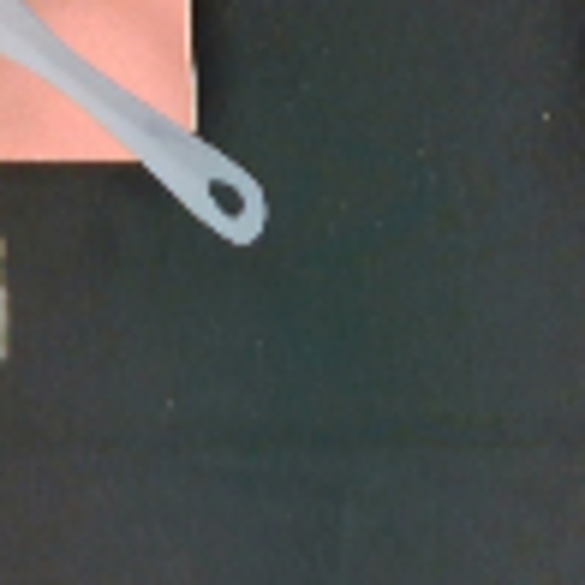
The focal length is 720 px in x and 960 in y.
(1) What's the camera depth reading for point column 474, row 426?
A. 156 mm
B. 338 mm
Solution: B
(2) Please tell me the depth of point column 313, row 56 as seen from the camera.
A. 152 mm
B. 295 mm
Solution: B
(3) Compute the norm of the vector from point column 116, row 528 to point column 170, row 241.
A. 116 mm
B. 179 mm
Solution: A
(4) Please tell me the depth of point column 170, row 241 as seen from the camera.
A. 673 mm
B. 319 mm
Solution: B
(5) At what distance from the camera does point column 385, row 283 appear?
A. 198 mm
B. 322 mm
C. 524 mm
D. 852 mm
Solution: B
